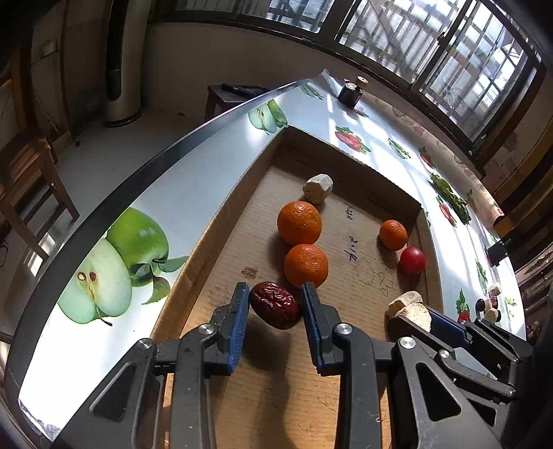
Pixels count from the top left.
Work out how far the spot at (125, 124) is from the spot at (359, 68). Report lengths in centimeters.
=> ~171.2 centimeters
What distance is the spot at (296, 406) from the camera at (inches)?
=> ~4.1 inches
